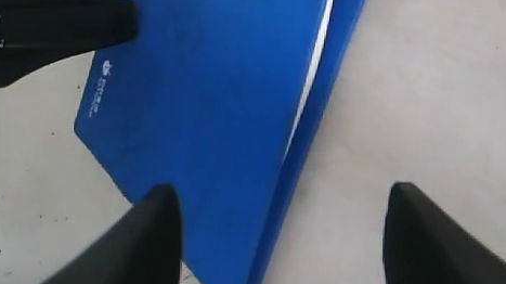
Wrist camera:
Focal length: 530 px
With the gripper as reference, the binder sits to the left.
